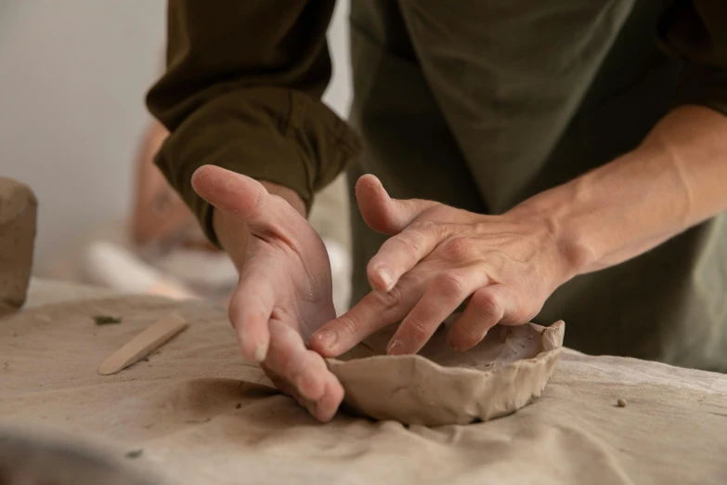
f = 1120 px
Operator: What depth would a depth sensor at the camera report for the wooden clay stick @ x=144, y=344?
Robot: 89.5cm
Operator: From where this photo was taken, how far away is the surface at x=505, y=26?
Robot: 89.4cm
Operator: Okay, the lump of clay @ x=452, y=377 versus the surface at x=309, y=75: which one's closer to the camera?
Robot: the lump of clay @ x=452, y=377
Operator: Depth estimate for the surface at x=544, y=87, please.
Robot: 93.5cm
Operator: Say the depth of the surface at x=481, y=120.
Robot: 96.3cm
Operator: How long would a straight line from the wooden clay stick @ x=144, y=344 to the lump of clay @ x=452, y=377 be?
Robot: 30.5cm
